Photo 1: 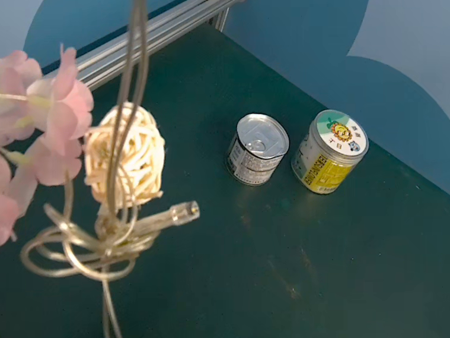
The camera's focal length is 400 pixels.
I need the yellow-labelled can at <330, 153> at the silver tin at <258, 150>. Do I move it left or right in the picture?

Left.

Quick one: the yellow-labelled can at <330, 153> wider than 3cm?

Yep.

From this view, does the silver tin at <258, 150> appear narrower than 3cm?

Nope.

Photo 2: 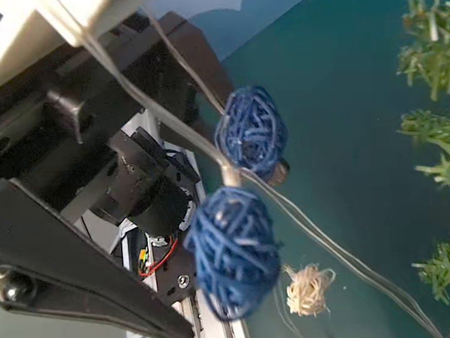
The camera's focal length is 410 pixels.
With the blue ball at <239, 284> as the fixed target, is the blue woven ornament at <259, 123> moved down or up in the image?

Down.

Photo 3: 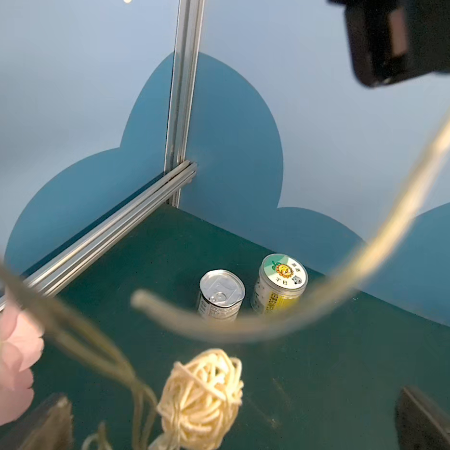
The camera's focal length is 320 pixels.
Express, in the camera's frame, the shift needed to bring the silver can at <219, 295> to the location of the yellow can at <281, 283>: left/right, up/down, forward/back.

Right: 10.2cm; up: 1.2cm; forward: 2.2cm.

